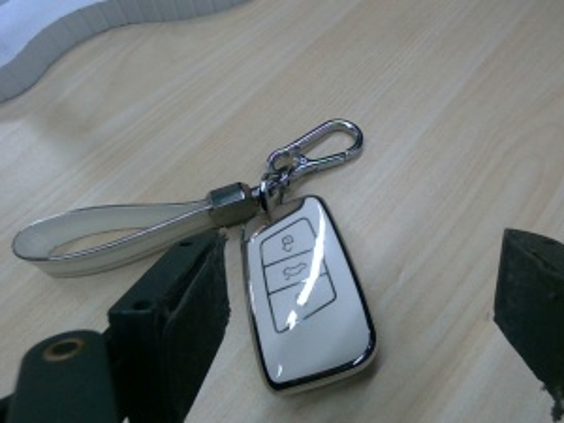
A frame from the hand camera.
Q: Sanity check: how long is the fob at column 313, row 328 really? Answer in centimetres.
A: My estimate is 6.5 centimetres.
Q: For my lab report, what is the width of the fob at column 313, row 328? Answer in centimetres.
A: Approximately 3.8 centimetres.
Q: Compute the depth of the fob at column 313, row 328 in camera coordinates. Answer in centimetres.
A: Roughly 13.2 centimetres from the viewpoint.
